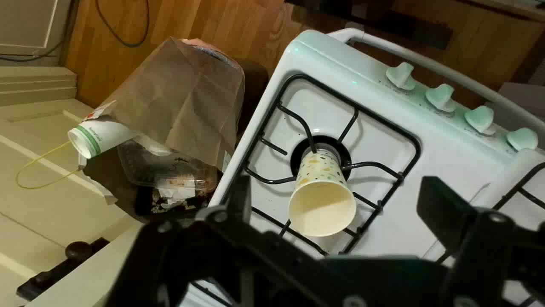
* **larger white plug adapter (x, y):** not visible
* **the paper bag near x=179, y=98 z-depth:** 0.662 m
* **the cream patterned cup camera distance:** 0.412 m
